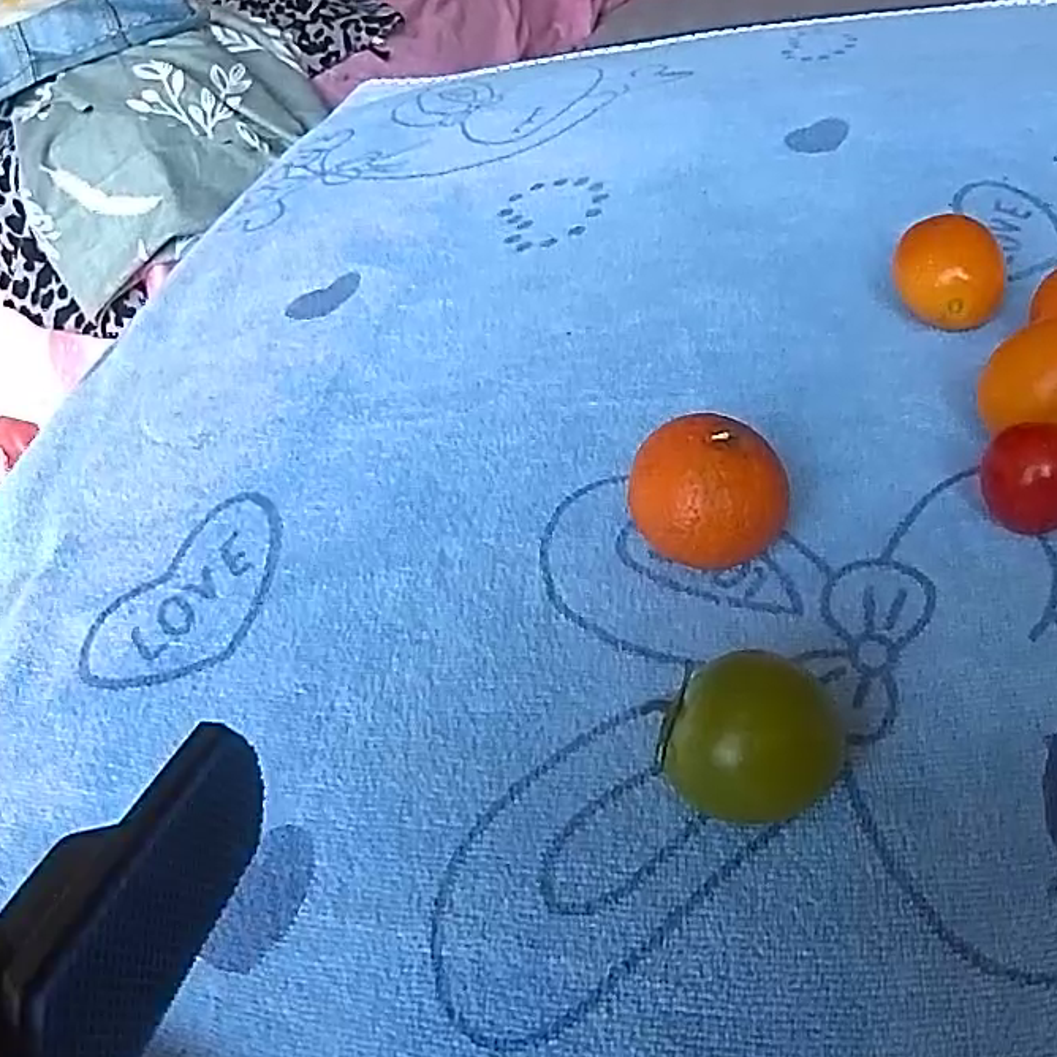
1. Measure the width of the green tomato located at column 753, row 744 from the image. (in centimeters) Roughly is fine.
It's about 3 cm across.
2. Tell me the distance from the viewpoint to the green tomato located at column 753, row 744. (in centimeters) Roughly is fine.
17 cm from the camera.
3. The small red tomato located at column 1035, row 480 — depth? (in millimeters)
The depth is 219 mm.
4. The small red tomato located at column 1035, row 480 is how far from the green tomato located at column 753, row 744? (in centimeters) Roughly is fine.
approx 10 cm
